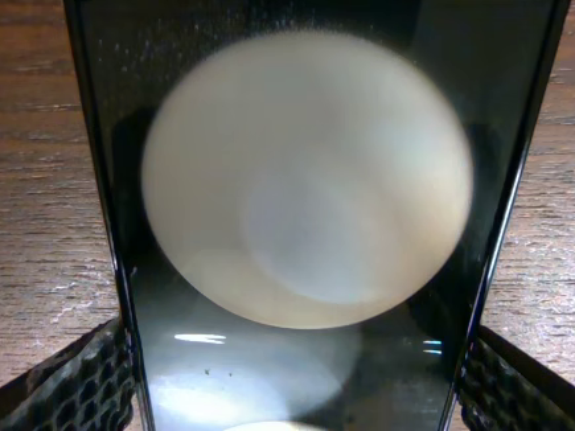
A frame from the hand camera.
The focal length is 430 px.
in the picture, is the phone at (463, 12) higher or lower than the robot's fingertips In the picture, the phone at (463, 12) appears higher than the robot's fingertips.
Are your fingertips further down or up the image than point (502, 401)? In the image, the fingertips appear further up.
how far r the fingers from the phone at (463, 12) The phone at (463, 12) is 2.9 inches away.
